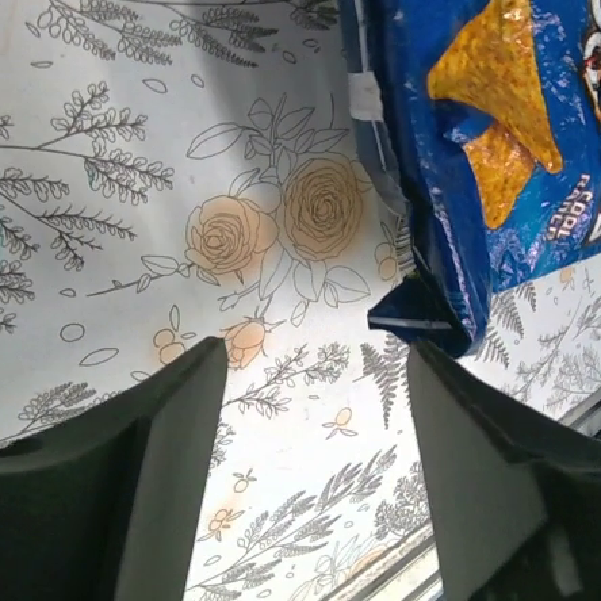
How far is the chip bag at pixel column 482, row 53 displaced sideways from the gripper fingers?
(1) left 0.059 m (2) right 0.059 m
(2)
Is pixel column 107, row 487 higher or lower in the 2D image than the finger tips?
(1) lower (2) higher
(1)
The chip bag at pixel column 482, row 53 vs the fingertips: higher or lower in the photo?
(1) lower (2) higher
(2)
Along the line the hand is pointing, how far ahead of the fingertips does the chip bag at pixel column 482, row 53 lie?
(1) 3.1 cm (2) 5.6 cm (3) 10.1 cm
(3)
